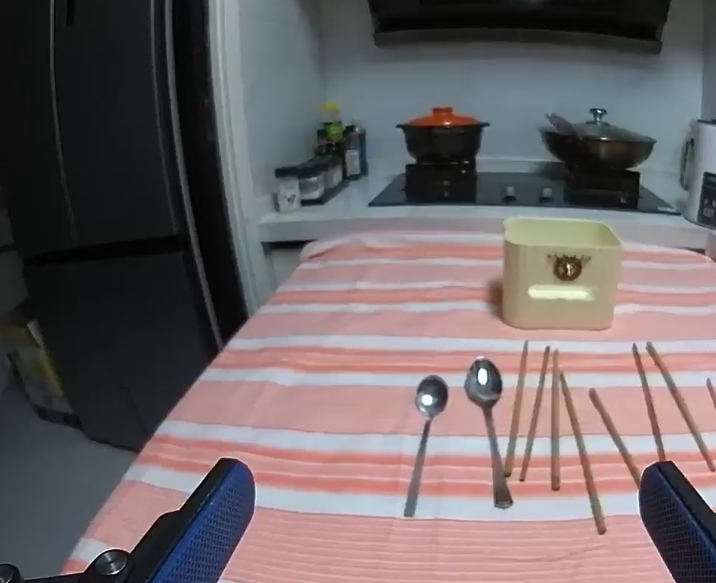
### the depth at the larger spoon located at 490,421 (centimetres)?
About 43.8 cm.

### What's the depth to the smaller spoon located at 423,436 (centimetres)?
About 43.4 cm.

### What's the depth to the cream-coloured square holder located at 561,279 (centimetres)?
About 55.6 cm.

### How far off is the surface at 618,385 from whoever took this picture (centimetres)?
About 45.6 cm.

